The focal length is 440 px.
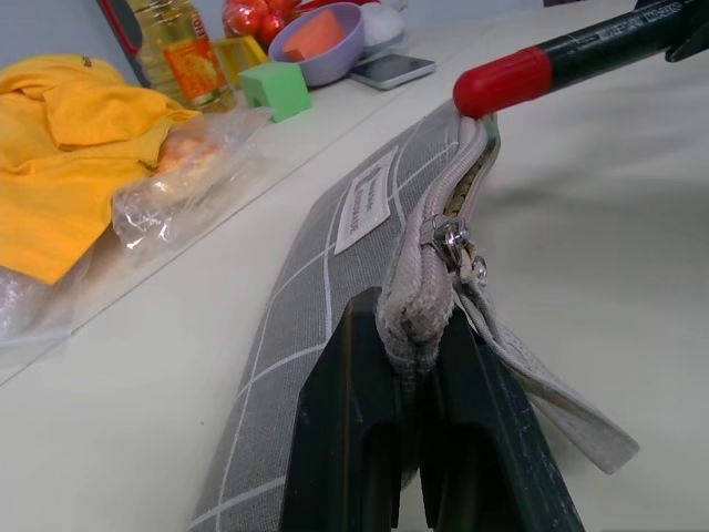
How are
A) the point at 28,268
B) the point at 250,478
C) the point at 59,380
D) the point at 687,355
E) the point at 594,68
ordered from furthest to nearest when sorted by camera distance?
1. the point at 28,268
2. the point at 59,380
3. the point at 594,68
4. the point at 687,355
5. the point at 250,478

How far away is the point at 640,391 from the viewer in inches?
4.93

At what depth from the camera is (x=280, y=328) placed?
0.155 m

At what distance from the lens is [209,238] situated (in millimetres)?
301

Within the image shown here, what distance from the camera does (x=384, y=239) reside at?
0.136 m

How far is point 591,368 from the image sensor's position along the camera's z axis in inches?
5.39

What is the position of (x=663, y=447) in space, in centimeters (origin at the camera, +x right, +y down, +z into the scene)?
(7.9, 4.6, 11.0)

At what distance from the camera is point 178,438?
0.541ft

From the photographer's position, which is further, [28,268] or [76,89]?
[76,89]

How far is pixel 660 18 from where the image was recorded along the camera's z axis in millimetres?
160

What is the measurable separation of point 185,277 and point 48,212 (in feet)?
0.373

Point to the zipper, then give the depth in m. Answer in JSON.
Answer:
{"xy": [454, 237], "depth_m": 0.084}

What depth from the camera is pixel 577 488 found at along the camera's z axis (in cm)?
10.6

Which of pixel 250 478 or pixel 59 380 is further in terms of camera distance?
pixel 59 380

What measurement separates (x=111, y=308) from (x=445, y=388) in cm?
25.8

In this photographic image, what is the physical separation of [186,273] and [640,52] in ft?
0.830

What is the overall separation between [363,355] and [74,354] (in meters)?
0.231

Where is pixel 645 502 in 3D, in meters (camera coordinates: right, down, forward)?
(0.070, 0.056, 0.102)
